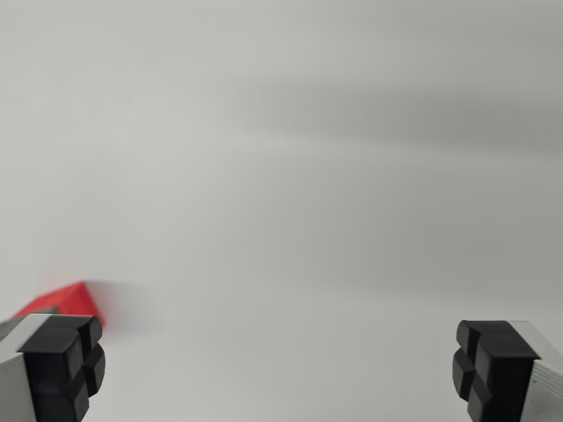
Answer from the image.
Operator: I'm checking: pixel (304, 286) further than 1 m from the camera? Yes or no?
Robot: No
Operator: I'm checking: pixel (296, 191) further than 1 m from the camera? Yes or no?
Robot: No
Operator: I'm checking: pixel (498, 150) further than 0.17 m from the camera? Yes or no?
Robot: Yes
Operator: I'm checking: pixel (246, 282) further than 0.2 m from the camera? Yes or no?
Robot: Yes
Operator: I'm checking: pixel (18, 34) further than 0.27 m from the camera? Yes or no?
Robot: Yes
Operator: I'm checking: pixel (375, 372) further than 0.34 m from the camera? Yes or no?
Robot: Yes
